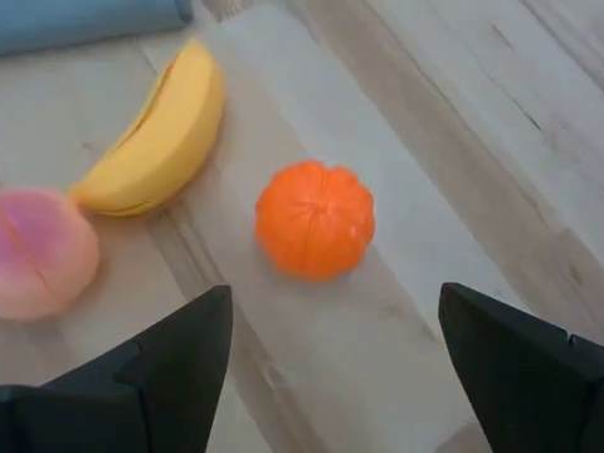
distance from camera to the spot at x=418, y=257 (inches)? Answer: 7.7
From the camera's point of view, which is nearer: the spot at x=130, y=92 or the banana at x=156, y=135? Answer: banana at x=156, y=135
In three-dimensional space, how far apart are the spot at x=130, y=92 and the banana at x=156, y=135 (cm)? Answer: 5.9
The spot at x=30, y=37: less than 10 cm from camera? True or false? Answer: false
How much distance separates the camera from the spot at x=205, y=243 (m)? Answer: 0.195
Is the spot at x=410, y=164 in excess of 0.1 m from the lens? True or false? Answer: true
